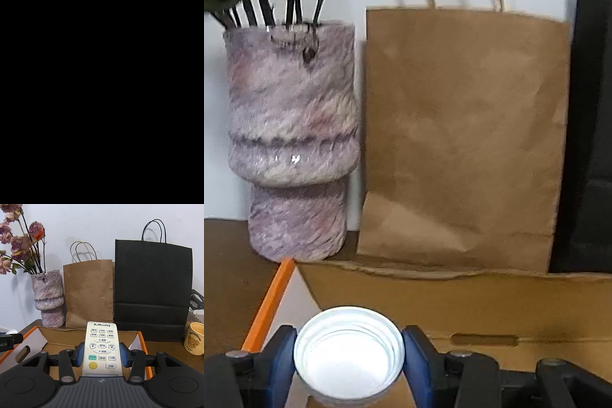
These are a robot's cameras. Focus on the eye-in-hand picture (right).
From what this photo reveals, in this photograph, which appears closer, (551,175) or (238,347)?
(238,347)

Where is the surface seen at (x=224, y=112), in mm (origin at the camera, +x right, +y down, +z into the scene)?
(-222, -116, 478)

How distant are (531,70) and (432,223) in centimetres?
18.5

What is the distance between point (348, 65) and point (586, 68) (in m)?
0.23

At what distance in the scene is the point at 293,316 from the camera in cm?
27.8

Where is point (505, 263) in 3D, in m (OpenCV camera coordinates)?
(0.102, 0.060, 0.428)

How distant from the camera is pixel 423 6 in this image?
0.42m

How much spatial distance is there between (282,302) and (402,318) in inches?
4.17

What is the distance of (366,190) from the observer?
0.48m

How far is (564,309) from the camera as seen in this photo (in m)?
0.33

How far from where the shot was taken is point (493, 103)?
15.41 inches

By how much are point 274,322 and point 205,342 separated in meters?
0.11

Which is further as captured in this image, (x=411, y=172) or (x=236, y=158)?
(x=411, y=172)

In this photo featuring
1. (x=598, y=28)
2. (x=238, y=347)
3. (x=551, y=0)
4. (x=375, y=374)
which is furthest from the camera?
(x=551, y=0)

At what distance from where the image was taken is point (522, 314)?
13.04 inches

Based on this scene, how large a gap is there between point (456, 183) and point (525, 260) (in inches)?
4.31

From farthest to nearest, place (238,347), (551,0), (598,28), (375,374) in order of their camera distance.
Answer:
(551,0) → (598,28) → (238,347) → (375,374)

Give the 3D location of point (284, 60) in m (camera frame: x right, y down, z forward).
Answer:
(-0.099, -0.121, 0.328)

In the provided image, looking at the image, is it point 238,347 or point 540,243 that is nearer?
point 238,347

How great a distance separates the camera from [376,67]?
41.2cm

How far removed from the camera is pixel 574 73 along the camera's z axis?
0.39 m

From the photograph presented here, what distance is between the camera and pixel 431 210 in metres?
0.43

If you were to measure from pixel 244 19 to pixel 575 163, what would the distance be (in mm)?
345
